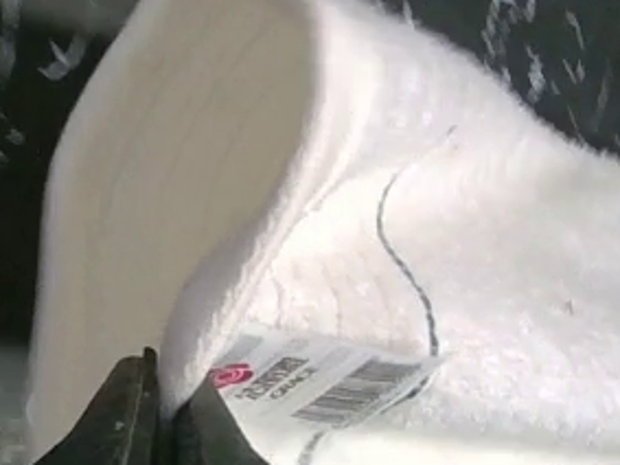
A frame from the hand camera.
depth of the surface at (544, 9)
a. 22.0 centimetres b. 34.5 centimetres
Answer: b
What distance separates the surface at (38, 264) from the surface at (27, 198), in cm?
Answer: 1.9 centimetres
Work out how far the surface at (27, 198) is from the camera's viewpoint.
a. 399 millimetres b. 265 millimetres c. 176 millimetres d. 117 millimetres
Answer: b
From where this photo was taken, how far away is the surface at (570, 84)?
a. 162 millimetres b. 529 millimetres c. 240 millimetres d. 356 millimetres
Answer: d
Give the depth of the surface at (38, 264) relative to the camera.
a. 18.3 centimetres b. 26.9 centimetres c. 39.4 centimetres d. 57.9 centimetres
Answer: b
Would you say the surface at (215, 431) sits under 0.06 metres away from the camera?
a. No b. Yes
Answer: a
